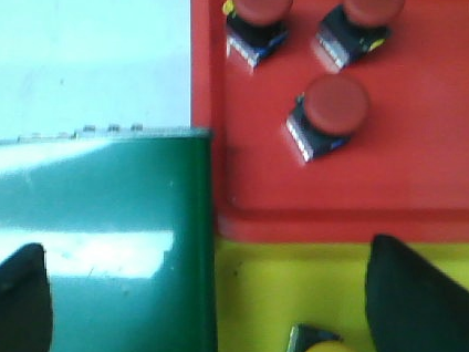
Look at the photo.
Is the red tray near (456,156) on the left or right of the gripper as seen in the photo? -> right
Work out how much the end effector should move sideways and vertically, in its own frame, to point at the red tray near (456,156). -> 167 mm right, then 77 mm down
